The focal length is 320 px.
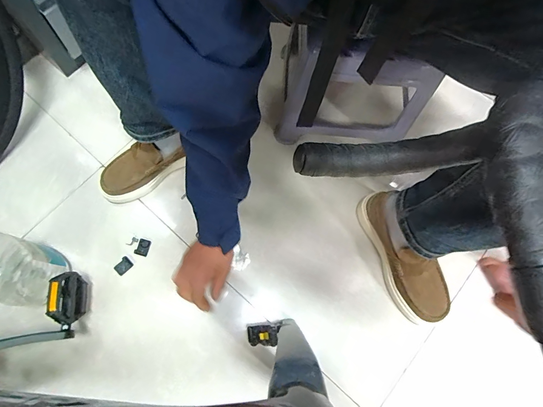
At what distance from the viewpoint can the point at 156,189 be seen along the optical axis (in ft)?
2.33

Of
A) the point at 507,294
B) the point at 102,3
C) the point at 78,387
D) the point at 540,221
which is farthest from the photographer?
the point at 78,387

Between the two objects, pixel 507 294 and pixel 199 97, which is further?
pixel 199 97

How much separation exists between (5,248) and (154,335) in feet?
1.11

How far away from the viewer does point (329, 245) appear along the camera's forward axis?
27.70 inches

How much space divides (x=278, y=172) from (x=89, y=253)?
1.523 ft

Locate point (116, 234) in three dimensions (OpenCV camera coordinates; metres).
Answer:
(-0.345, 0.068, 0.666)

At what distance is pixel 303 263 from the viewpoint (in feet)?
2.26

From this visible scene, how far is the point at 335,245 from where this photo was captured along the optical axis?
705mm

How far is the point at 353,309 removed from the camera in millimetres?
674

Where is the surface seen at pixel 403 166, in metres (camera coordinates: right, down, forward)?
(0.109, -0.031, 0.280)

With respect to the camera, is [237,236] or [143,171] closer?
[237,236]

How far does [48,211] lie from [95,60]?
1.392ft

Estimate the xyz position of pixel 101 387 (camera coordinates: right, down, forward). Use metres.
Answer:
(-0.319, 0.345, 0.561)

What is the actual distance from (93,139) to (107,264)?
1.039 feet

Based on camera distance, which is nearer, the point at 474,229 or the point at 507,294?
the point at 507,294

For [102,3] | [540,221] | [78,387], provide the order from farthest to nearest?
[78,387]
[102,3]
[540,221]

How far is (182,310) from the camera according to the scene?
2.092ft

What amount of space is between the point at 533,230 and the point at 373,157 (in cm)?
14.3

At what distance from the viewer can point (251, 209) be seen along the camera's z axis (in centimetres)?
73.7

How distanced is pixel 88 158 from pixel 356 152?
2.231ft

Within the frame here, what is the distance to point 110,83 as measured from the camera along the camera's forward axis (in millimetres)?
453

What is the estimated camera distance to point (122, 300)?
626 millimetres
